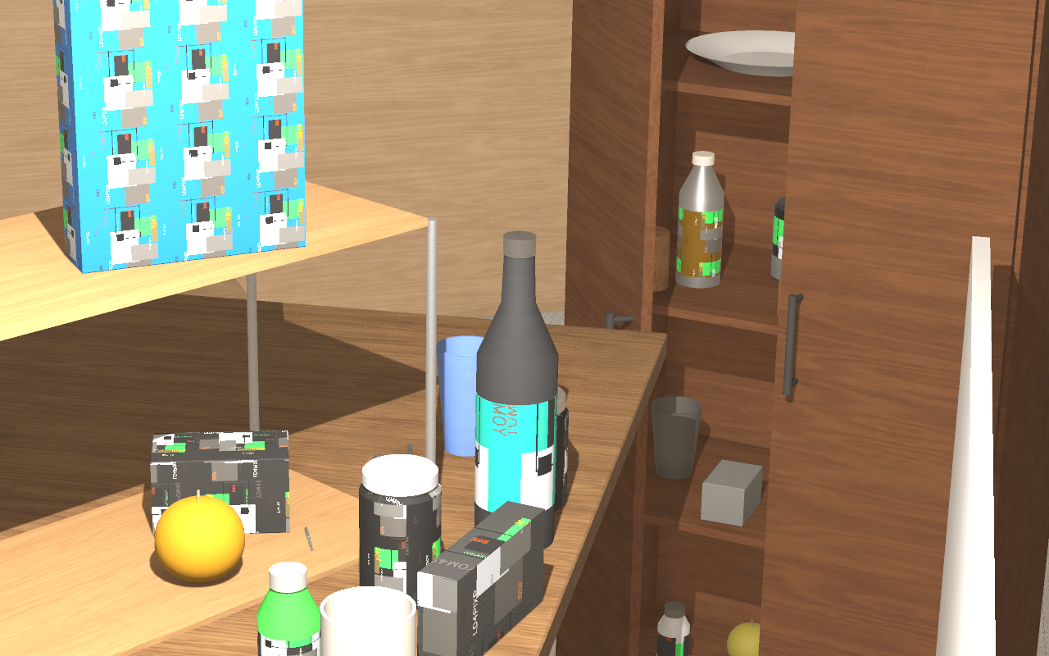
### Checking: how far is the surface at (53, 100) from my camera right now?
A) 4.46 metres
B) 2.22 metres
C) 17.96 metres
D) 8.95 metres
A)

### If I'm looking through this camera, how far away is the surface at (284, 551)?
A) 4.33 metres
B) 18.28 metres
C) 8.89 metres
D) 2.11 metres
D)

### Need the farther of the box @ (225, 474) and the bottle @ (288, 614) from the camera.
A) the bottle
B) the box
B)

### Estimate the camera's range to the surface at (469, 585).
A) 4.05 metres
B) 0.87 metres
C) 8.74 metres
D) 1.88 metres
D)

